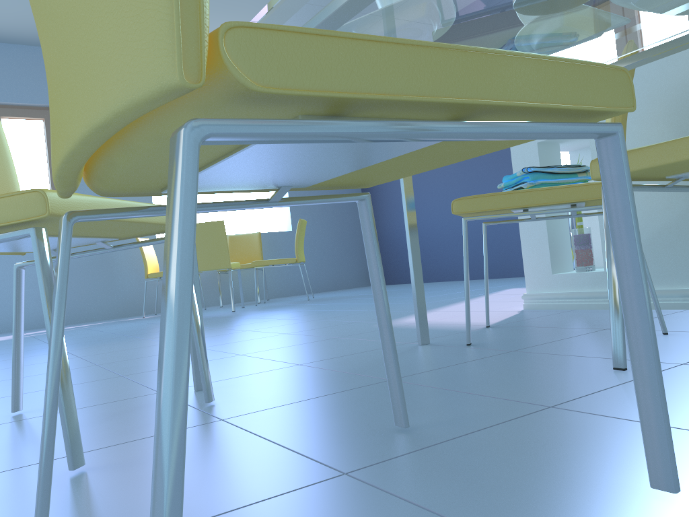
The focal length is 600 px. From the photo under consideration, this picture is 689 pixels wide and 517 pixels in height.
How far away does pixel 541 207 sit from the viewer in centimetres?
150

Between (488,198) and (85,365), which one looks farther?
(85,365)

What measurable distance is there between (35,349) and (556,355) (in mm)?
2563

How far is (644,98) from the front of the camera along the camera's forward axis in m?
1.86

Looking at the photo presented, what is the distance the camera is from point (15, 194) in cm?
80

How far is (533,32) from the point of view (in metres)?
0.97

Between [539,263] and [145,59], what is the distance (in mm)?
2110

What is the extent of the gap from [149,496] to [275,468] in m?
0.14

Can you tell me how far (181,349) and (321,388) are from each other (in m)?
0.92

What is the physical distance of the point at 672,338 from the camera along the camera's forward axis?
1323 millimetres

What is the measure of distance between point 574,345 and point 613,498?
0.89 m

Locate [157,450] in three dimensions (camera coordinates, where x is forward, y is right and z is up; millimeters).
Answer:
(292, -91, -94)

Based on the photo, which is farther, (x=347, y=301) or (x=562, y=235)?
(x=347, y=301)

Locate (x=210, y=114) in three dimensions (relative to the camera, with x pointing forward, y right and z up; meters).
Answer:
(0.36, -0.08, 0.09)

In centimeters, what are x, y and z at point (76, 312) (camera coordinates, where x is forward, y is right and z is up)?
(534, -240, -48)

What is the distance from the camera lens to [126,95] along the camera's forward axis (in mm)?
339

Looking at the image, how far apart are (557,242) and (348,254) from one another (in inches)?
187

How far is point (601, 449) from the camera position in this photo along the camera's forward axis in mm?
663

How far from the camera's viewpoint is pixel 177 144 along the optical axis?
306 mm

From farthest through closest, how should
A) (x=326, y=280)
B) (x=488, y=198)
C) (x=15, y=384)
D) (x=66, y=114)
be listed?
1. (x=326, y=280)
2. (x=488, y=198)
3. (x=15, y=384)
4. (x=66, y=114)

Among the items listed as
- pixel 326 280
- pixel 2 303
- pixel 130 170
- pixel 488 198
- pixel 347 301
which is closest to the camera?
pixel 130 170

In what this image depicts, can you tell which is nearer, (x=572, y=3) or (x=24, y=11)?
(x=572, y=3)

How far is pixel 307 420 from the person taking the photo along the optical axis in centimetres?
93
